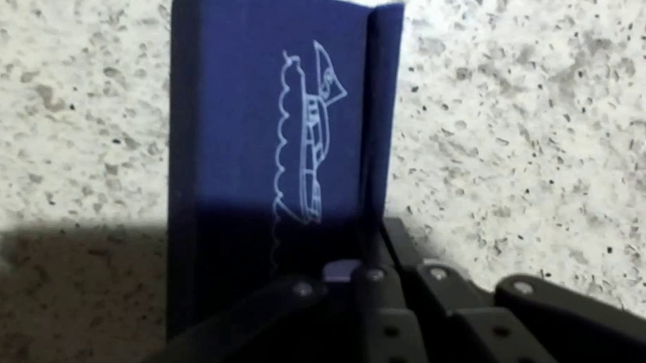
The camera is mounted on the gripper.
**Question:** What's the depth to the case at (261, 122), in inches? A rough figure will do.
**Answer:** 6 inches or so.

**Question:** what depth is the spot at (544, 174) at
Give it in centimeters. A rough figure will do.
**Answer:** Roughly 21 centimeters from the viewpoint.

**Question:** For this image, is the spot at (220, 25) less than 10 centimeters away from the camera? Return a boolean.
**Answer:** False

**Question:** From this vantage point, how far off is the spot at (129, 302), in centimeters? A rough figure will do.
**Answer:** The spot at (129, 302) sits about 20 centimeters away.

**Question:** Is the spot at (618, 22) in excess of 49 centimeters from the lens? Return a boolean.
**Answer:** False

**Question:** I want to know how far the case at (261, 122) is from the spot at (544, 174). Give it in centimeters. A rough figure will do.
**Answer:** Roughly 12 centimeters in a straight line.

